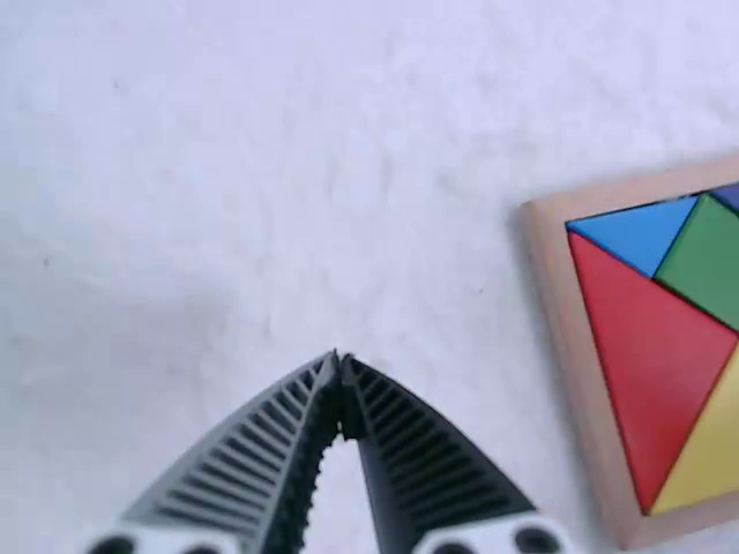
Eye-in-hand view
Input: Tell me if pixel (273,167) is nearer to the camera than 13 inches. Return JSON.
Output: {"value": true}
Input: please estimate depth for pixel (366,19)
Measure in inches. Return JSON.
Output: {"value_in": 6.1}
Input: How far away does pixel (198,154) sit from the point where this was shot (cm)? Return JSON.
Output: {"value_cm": 15.5}
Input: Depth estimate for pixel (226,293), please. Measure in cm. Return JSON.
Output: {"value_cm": 15.8}
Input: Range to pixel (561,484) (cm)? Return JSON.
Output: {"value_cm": 16.6}
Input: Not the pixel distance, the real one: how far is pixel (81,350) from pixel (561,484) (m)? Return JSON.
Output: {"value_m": 0.152}
